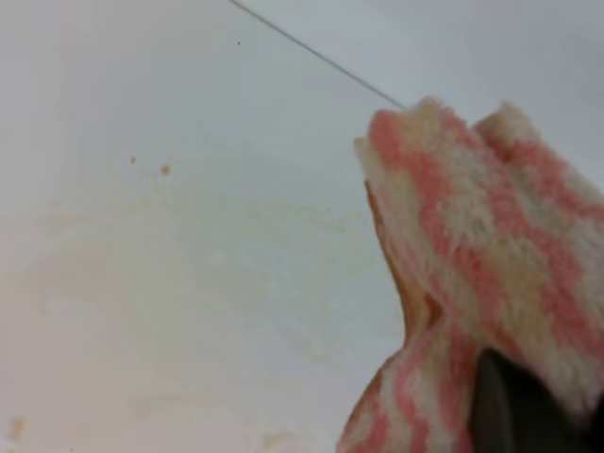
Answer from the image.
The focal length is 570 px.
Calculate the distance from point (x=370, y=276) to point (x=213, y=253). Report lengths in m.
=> 0.12 metres
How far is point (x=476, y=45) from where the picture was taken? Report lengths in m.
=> 0.38 metres
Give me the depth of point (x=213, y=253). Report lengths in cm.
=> 44 centimetres
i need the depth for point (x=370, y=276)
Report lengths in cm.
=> 45 centimetres
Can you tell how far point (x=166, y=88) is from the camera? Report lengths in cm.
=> 44 centimetres
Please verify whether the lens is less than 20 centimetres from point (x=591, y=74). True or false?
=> false
